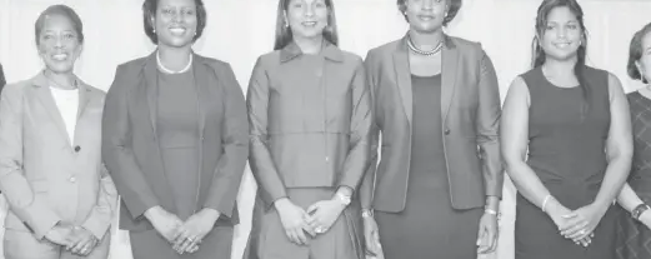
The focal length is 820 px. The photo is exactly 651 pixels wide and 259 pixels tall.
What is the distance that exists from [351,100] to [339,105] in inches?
2.8

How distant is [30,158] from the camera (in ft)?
10.5

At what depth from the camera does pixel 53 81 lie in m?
3.32

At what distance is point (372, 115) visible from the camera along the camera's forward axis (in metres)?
3.31

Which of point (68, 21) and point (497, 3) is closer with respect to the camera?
point (68, 21)

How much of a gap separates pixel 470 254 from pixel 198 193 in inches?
42.9

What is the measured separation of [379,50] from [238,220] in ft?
2.96

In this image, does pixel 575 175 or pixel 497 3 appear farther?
pixel 497 3

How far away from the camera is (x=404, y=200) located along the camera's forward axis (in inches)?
126

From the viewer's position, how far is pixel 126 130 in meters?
3.15

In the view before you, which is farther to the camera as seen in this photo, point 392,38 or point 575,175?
point 392,38

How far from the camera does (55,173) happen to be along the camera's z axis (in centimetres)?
317

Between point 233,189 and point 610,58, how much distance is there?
231 centimetres

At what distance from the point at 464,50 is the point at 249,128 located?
92 cm

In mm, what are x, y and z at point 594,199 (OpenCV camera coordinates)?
(1065, 277, 3306)

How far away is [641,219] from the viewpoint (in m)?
3.37

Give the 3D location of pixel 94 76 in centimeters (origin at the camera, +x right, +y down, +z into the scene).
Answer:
(-116, -26, 411)

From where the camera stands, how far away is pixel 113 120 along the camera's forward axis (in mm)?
3148

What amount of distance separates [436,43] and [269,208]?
37.8 inches

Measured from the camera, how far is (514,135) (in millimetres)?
3326

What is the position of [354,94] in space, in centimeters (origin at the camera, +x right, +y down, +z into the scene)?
(11, -14, 328)
